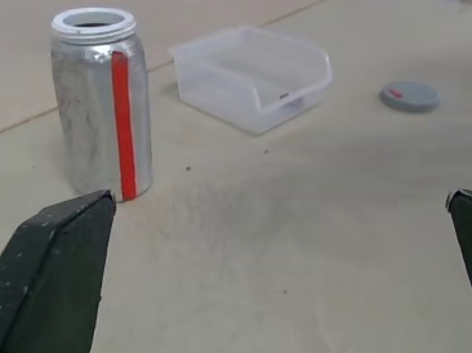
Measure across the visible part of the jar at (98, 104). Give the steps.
Actual span ≈ 4.9 cm
Edge pixels: (58, 108), (148, 101)
Span in the image = sqrt((148 - 58)^2 + (108 - 101)^2) = 90 px
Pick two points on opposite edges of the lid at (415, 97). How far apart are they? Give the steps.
Actual span ≈ 4.8 cm
Edge pixels: (379, 97), (439, 97)
Span in the image = 439 - 379 = 60 px
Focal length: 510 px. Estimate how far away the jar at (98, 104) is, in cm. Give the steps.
Depth = focal length * actual span / span in the image = 510 * 4.9 / 90 = 27.8 cm
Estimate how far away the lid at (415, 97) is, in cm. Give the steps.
Depth = focal length * actual span / span in the image = 510 * 4.8 / 60 = 40.8 cm
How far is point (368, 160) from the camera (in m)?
0.339
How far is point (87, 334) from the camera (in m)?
0.084
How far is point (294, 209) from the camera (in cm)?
29.2
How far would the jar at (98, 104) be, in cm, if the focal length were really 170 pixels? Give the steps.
Depth = focal length * actual span / span in the image = 170 * 4.9 / 90 = 9.3 cm
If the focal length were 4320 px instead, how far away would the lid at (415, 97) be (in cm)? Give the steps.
Depth = focal length * actual span / span in the image = 4320 * 4.8 / 60 = 345.6 cm
